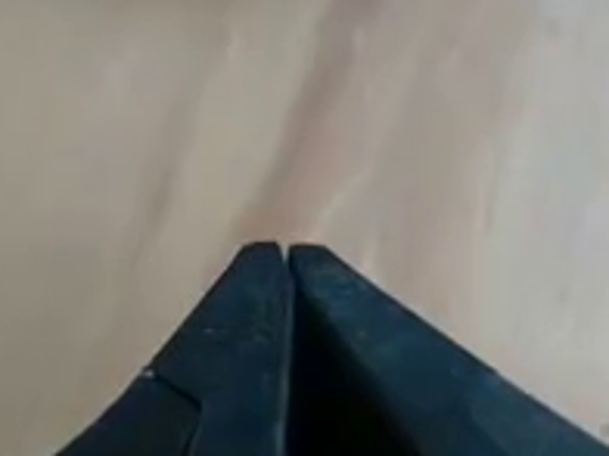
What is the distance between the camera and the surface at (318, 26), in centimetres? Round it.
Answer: I'd estimate 15 centimetres.
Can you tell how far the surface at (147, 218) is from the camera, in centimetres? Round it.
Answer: Around 14 centimetres.
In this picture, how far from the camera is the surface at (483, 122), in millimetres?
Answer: Close to 166 millimetres.
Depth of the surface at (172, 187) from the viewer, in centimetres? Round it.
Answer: 14 centimetres.
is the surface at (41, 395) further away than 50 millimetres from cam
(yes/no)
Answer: Yes
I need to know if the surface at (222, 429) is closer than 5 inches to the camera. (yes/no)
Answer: Yes
